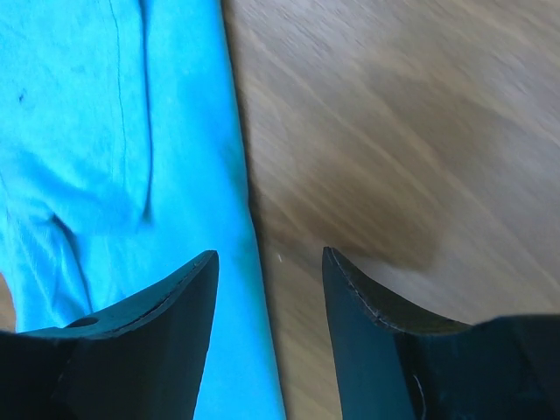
The range from the camera to the point at (373, 374) is 6.7 centimeters.
Comparing the point at (426, 290) and the point at (232, 319), the smaller distance from the camera belongs to the point at (426, 290).
The point at (66, 140) lies at roughly 17.7 centimeters from the camera.
